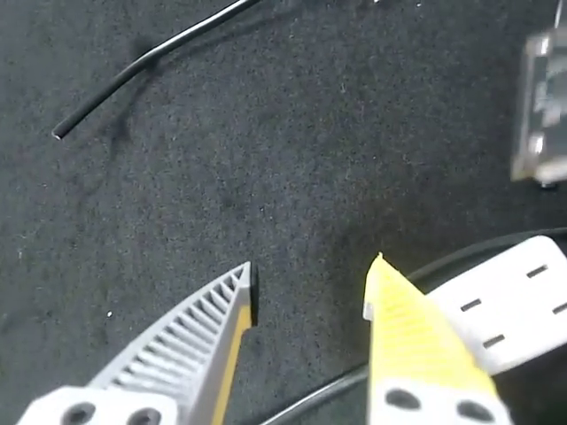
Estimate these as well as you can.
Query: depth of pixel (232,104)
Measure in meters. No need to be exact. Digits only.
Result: 0.18
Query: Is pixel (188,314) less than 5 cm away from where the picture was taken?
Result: No.
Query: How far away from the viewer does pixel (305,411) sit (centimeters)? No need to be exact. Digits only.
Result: 16
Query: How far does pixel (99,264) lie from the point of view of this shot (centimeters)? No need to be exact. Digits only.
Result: 19
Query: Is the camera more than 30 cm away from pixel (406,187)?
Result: No.
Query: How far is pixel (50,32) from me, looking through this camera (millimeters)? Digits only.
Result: 218
